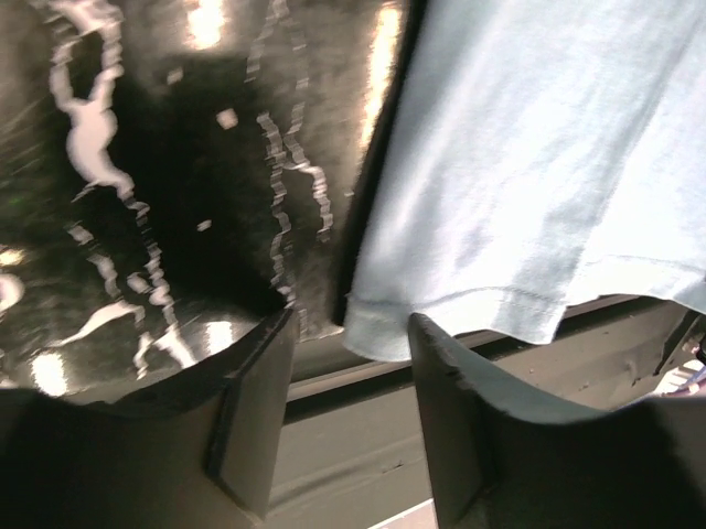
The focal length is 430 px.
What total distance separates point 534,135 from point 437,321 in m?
0.080

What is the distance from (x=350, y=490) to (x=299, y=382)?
0.095 meters

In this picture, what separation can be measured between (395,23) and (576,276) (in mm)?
137

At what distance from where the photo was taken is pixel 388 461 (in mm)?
235

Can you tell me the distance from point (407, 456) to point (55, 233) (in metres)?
0.208

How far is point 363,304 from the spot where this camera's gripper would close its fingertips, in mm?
13

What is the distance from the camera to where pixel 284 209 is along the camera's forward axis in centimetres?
12.9

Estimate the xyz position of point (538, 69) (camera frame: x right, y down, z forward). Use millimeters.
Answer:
(60, -65, 140)

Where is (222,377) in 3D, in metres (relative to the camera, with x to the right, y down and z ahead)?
(-0.027, 0.022, 0.087)

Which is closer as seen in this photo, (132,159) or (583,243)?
(132,159)

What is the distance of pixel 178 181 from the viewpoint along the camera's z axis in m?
0.111

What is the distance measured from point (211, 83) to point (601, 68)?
0.134 m

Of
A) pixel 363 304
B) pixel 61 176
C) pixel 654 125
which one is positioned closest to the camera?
pixel 61 176

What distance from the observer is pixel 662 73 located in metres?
0.166

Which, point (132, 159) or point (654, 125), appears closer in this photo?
point (132, 159)

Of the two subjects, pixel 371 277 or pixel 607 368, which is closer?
pixel 371 277

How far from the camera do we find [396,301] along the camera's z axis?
0.162 m

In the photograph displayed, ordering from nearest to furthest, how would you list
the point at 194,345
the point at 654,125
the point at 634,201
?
the point at 194,345 → the point at 654,125 → the point at 634,201

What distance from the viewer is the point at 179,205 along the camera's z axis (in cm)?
11.4

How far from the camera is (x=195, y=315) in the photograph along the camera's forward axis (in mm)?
134

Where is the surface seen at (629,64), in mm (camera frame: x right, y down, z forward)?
(101, -75, 156)

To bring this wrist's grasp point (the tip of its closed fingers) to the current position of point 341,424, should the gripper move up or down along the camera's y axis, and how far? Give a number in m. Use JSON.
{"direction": "down", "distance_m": 0.053}

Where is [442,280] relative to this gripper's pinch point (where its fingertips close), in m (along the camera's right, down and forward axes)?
(0.036, -0.015, 0.017)

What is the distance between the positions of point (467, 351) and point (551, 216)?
0.325ft

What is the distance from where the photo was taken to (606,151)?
6.78 inches

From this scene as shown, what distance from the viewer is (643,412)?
0.034m

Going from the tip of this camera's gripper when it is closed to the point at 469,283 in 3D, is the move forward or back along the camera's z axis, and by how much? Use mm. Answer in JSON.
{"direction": "forward", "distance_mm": 27}
